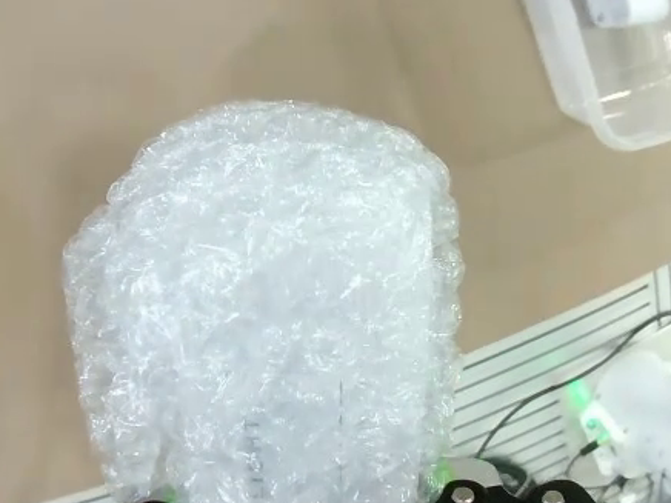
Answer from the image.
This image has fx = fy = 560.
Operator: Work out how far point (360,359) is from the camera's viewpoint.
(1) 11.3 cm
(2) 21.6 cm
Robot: 1
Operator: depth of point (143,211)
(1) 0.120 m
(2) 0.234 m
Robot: 1
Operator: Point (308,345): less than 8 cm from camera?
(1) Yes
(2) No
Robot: 2
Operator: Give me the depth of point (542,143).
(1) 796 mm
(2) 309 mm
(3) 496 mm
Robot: 3
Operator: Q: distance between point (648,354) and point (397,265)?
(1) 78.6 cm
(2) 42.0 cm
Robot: 1
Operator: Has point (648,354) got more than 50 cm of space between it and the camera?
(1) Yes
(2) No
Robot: 1
